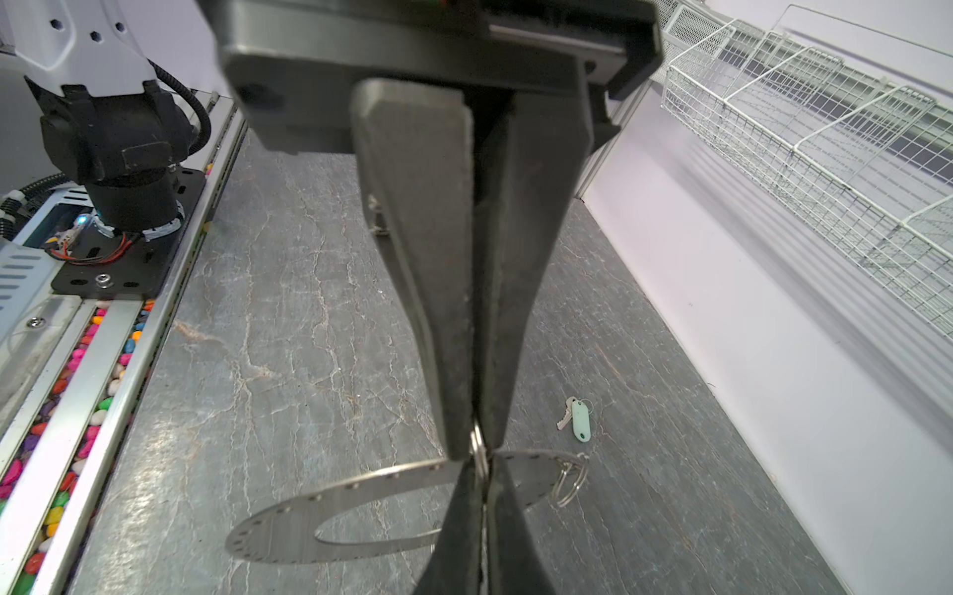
1. Is the green-tagged key at (x=578, y=419) less than 30 inches away from the gripper tips or not? Format: JSON
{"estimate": true}
